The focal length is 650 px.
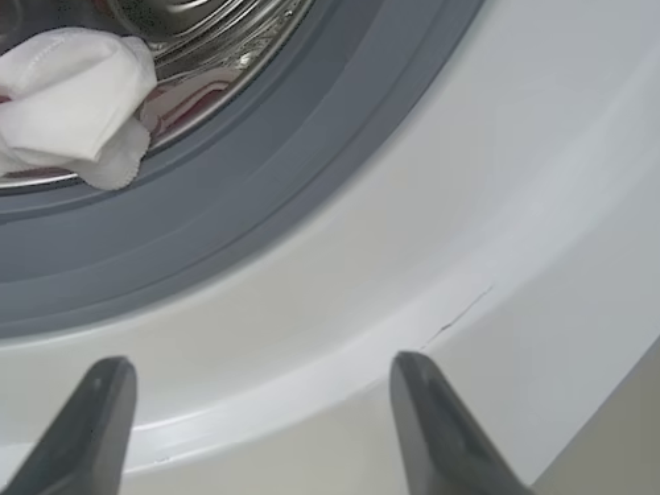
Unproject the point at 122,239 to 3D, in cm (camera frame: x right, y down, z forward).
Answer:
(-7.6, -0.3, 23.0)

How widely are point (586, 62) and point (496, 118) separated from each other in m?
0.03

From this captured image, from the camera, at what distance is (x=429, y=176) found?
0.23 metres

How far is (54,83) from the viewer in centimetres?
25.7

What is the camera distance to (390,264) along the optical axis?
25.7cm

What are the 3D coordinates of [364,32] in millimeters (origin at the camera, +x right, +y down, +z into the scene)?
(10, -62, 196)

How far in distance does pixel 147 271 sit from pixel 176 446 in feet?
0.32

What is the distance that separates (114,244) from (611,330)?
221 mm

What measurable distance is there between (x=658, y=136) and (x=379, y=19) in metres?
0.10

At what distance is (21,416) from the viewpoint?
0.864 ft

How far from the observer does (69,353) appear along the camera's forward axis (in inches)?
9.75

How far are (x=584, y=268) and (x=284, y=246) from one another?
0.387 ft

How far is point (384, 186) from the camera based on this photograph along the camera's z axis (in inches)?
9.22

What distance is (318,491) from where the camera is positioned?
0.34 metres

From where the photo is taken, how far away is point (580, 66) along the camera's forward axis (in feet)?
0.72

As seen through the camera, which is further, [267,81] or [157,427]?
[157,427]

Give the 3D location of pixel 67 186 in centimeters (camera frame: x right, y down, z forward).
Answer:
(-10.7, -2.5, 25.7)

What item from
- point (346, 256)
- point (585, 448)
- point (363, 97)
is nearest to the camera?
point (363, 97)

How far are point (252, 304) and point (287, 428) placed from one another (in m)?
0.07

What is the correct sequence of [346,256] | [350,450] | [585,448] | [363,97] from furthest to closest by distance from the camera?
[585,448] → [350,450] → [346,256] → [363,97]

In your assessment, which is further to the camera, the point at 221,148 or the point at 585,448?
the point at 585,448

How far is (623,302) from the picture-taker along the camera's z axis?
0.29m
